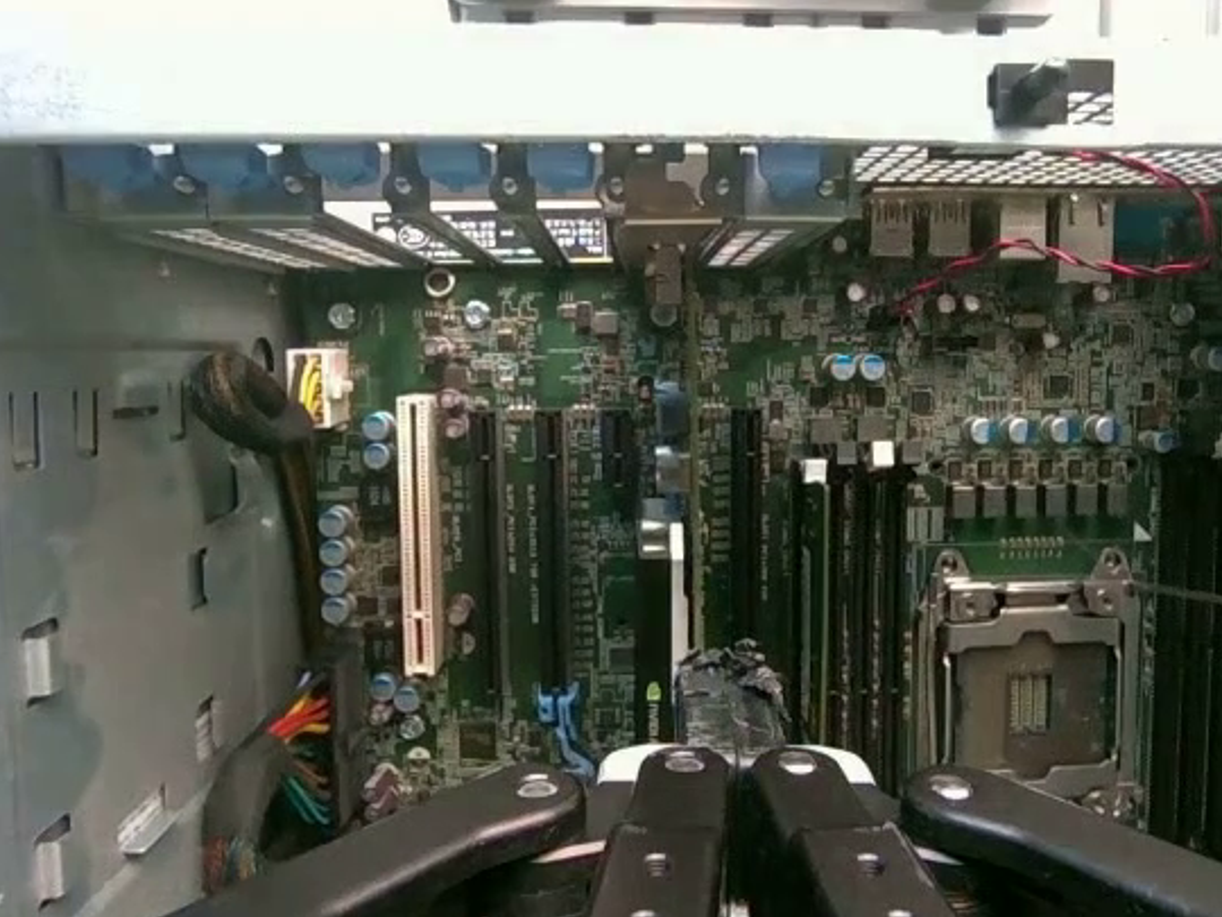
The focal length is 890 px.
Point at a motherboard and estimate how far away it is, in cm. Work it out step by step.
Location: (827, 472)
Endpoints: (323, 512), (1160, 507)
Apparent size = sqrt((1160 - 323)^2 + (512 - 507)^2) = 837 px
True size ≈ 27.1 cm
Distance = focal length * true size / apparent size = 890 * 27.1 / 837 = 28.8 cm
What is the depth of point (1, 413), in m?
0.153
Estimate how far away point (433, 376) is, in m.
0.280
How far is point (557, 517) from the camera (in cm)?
28.3
